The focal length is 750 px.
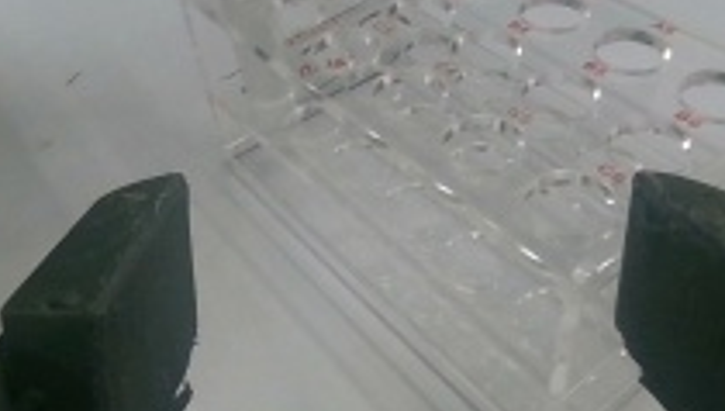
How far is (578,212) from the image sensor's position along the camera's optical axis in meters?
0.144

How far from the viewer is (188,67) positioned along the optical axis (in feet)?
1.024

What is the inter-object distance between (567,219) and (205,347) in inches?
4.63

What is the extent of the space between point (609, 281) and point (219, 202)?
15.3 centimetres

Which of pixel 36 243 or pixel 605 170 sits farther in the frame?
pixel 36 243

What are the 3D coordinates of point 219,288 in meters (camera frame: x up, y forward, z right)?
(-0.026, 0.230, -0.044)

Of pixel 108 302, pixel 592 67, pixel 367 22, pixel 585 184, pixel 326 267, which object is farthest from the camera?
pixel 326 267

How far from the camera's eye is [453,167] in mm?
157

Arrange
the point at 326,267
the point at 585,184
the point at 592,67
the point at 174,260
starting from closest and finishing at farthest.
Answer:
the point at 174,260 < the point at 585,184 < the point at 592,67 < the point at 326,267

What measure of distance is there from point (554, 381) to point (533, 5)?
97 mm

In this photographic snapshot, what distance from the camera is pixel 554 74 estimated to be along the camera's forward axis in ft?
0.576

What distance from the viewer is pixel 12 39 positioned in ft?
1.112

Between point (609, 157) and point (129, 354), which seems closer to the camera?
point (129, 354)

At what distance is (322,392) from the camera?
7.94 inches

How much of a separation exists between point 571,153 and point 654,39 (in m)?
0.046

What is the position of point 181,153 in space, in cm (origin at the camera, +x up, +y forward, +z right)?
(1.9, 27.5, -6.6)

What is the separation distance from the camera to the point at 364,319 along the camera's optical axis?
217 millimetres

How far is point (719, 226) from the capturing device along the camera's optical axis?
3.35 inches

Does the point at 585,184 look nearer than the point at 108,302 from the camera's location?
No

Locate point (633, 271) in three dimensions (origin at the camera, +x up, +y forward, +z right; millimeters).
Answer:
(-9, 99, 36)

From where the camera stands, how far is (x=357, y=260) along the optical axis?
23.2cm

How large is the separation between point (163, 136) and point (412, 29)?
0.413 ft

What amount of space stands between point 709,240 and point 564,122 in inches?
3.26
